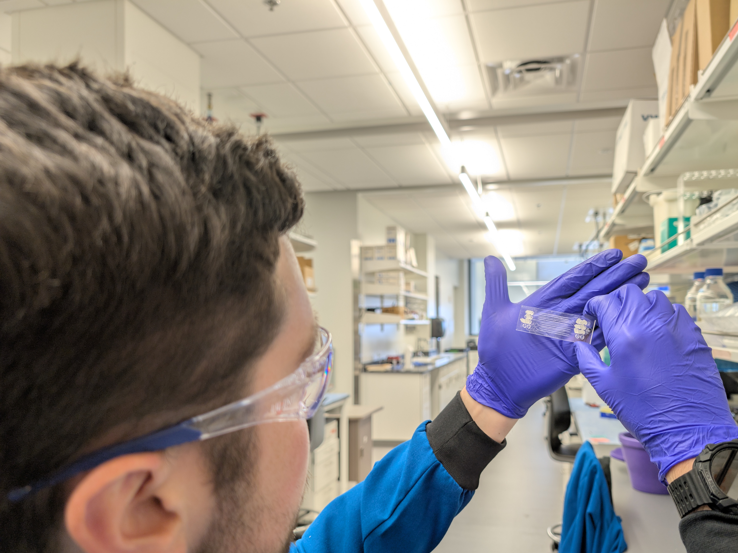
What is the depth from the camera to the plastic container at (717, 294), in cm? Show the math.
Opposite edges: (722, 268), (698, 319)
Actual size across the view: about 17.9 cm
Apparent size = sqrt((722 - 698)^2 + (319 - 268)^2) = 56 px
Focal length: about 570 px
Distance = focal length * actual size / apparent size = 570 * 17.9 / 56 = 182.2 cm
